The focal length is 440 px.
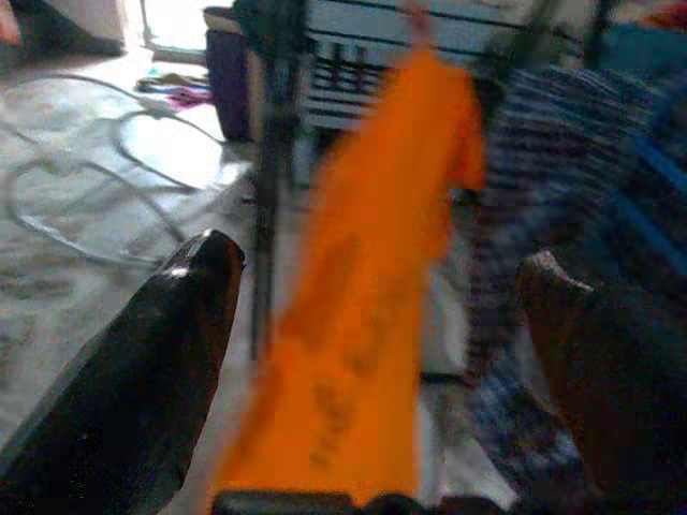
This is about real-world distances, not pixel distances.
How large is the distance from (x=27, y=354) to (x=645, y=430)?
43.93 inches

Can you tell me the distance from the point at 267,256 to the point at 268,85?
305mm

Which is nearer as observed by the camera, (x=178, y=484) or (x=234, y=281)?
(x=178, y=484)

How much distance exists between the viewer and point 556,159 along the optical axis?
0.32m

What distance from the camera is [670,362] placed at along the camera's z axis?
61 mm

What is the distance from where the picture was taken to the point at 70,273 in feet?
3.59

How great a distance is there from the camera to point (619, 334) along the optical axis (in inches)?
2.71

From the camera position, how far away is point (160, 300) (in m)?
0.07

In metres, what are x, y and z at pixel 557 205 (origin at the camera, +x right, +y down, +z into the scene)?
(0.162, -0.036, 0.327)

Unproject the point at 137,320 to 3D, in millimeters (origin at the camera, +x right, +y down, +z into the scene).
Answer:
(-31, 10, 65)

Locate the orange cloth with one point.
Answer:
(377, 311)

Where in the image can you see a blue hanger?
(644, 231)

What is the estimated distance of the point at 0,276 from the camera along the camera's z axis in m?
1.05

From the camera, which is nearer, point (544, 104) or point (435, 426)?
point (544, 104)

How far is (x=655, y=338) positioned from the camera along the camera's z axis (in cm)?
6.5

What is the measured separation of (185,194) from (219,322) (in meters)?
1.41

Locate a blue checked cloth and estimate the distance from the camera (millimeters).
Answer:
(558, 215), 330 millimeters

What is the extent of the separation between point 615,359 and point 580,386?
1.1cm

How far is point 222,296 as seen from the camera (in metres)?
0.08

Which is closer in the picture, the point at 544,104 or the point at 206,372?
the point at 206,372
